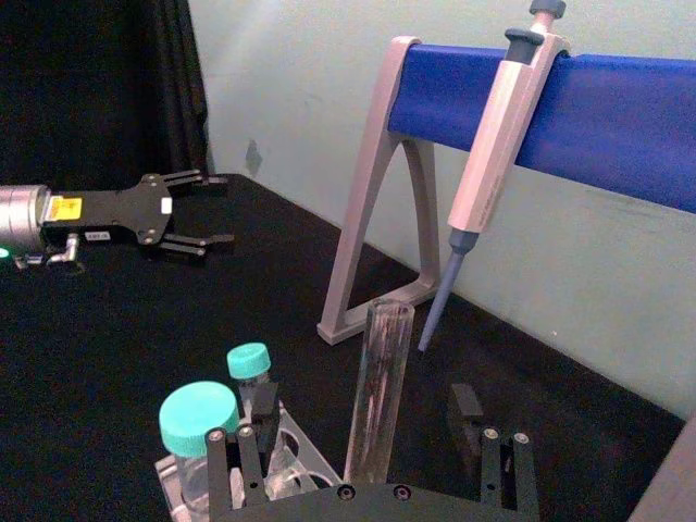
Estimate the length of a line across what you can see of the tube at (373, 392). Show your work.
Physical size ≈ 1.7 cm
Endpoints: (357, 390), (400, 396)
Apparent size = √((400 - 357)² + (396 - 390)²) = 43 px
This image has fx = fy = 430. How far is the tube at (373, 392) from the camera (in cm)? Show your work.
Depth = focal length × physical size / apparent size = 430 × 1.7 / 43 = 17.0 cm
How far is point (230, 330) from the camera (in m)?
0.441
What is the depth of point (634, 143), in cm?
22.2
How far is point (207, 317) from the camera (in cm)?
45.9
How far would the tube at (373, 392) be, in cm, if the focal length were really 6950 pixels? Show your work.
Depth = focal length × physical size / apparent size = 6950 × 1.7 / 43 = 274.8 cm
